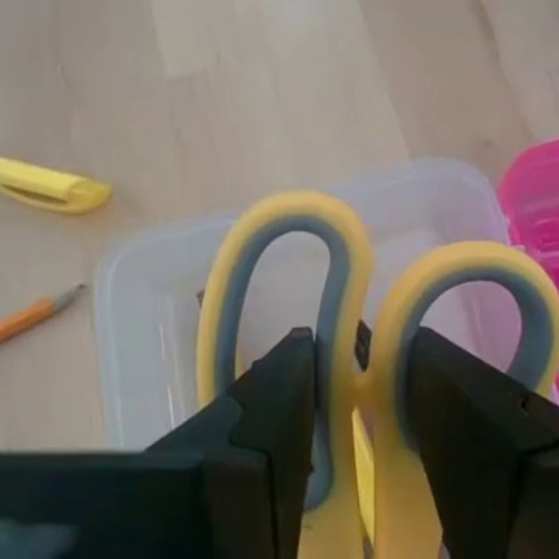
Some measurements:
sideways offset of the supply box @ <152, 311> from fingertips: left 72 mm
lens-to-supply box @ <152, 311> distance: 193 mm
